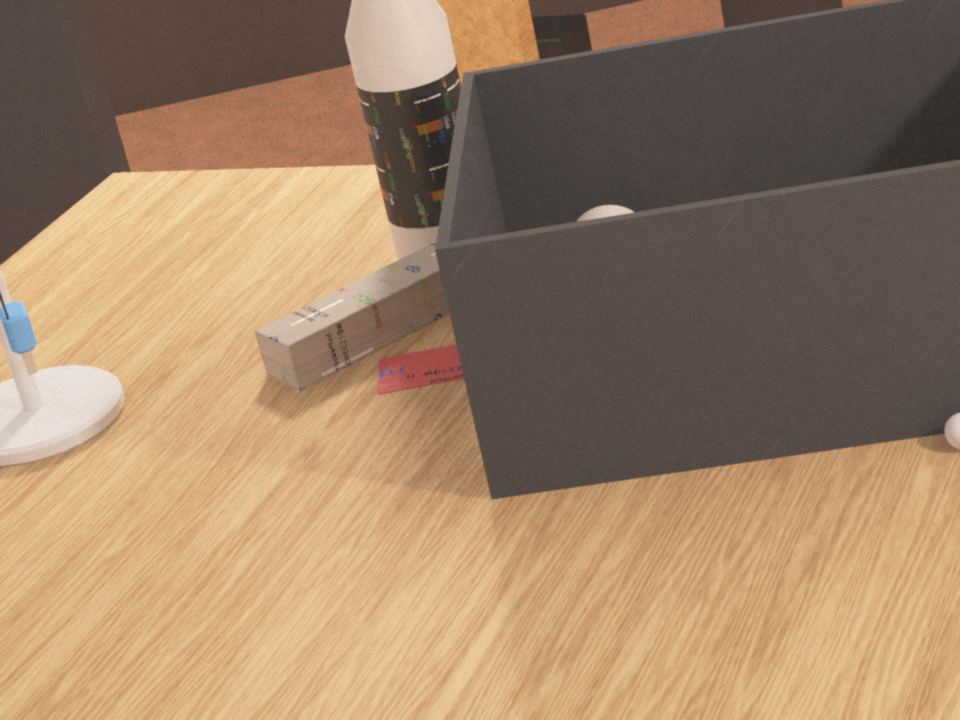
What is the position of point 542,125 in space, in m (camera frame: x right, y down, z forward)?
(0.044, -0.165, 1.524)

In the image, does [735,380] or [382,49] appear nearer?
[735,380]

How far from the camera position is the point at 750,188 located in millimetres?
1538

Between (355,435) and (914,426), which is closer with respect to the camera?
(914,426)

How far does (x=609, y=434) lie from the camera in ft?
4.27

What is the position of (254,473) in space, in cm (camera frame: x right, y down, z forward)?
(-14.7, 7.4, 141.5)

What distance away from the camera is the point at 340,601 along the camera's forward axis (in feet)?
4.12

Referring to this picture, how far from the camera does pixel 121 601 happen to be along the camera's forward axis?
1.30 m

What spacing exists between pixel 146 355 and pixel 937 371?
0.62m

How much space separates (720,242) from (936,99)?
0.34 metres

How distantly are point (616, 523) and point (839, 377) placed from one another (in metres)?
0.16

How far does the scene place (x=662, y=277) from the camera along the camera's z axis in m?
1.25

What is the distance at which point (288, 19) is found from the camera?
16.135ft

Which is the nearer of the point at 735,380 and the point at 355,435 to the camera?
the point at 735,380

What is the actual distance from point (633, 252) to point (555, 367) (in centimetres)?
8.7

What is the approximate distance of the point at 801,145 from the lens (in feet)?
4.99

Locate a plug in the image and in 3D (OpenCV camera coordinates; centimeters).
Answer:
(20, 333), at (-28.5, -1.6, 134.5)

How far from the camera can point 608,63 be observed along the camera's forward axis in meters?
1.50
